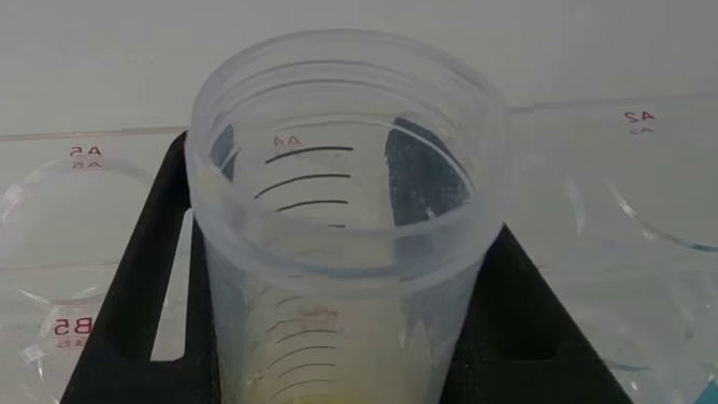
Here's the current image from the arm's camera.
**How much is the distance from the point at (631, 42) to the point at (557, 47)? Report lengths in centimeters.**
3.0 cm

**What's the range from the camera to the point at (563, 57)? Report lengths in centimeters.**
27.7 cm

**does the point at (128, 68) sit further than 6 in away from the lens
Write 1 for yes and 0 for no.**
1

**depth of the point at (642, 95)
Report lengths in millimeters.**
269 mm

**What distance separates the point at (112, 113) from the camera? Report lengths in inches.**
9.2 in

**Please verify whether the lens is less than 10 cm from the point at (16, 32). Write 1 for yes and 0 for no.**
0

